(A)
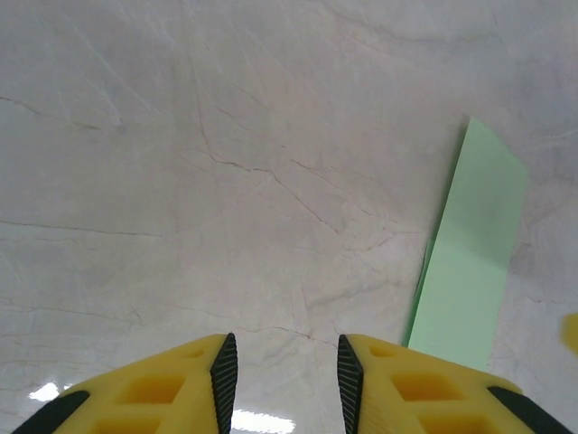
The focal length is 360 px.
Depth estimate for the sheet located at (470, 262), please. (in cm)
28.4
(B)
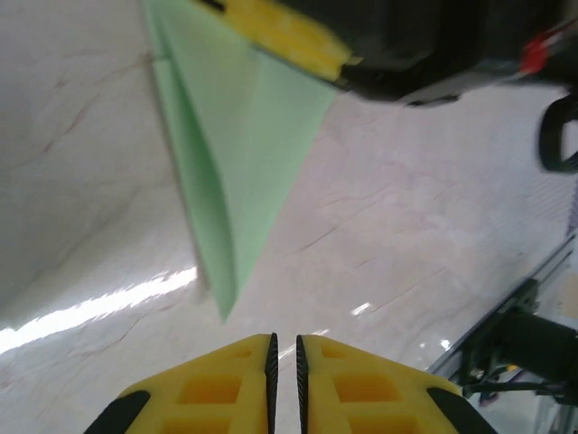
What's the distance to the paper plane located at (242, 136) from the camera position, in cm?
13.9
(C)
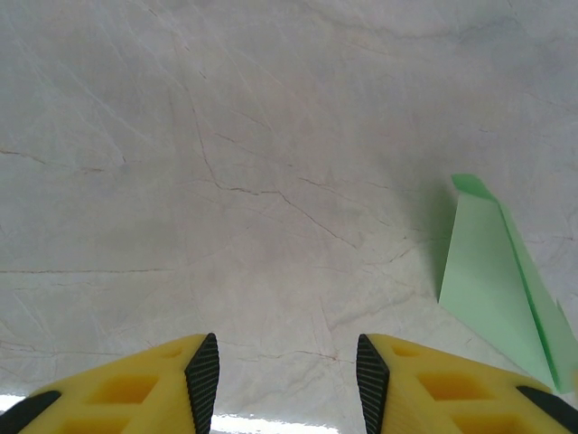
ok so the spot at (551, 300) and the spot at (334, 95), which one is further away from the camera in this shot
spot at (551, 300)
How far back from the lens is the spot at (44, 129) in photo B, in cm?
9.8
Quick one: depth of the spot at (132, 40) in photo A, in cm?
17.6
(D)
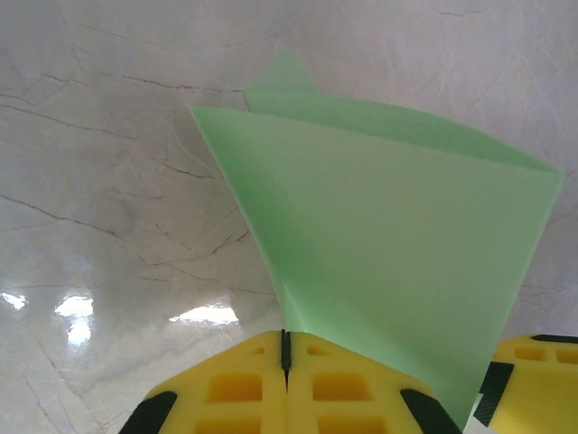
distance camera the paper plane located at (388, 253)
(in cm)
12.7
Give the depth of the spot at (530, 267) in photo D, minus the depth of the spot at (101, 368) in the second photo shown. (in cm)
3.1
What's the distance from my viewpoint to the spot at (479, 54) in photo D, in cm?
12.0
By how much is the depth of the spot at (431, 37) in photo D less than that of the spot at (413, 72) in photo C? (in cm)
13.2
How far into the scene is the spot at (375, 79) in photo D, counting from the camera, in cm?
11.1
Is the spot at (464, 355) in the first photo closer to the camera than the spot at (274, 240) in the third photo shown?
No
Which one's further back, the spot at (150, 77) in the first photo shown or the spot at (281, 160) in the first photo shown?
spot at (281, 160) in the first photo shown
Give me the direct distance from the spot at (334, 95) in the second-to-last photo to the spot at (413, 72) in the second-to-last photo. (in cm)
6.8
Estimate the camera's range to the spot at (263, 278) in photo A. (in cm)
20.5
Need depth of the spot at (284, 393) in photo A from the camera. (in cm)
21.0
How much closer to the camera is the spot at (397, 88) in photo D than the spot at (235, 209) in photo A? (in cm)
8.5
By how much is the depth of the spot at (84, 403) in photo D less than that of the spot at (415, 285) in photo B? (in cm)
15.2
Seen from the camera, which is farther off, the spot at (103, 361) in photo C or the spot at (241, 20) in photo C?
spot at (241, 20) in photo C
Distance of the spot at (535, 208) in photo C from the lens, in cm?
28.2
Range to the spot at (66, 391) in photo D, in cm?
10.5
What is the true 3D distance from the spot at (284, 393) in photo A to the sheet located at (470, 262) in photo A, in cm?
18.0
